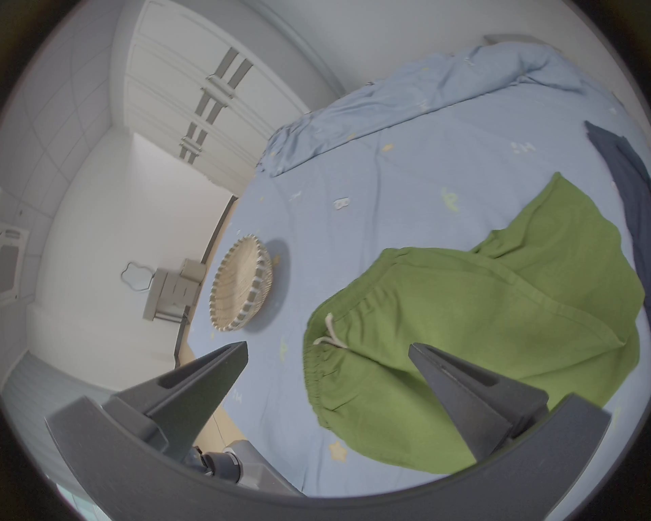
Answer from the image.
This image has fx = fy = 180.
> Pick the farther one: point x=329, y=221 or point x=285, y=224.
Point x=285, y=224, by depth.
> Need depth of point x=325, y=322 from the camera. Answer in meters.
Around 0.284 m.
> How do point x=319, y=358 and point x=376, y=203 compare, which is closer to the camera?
Point x=319, y=358 is closer.
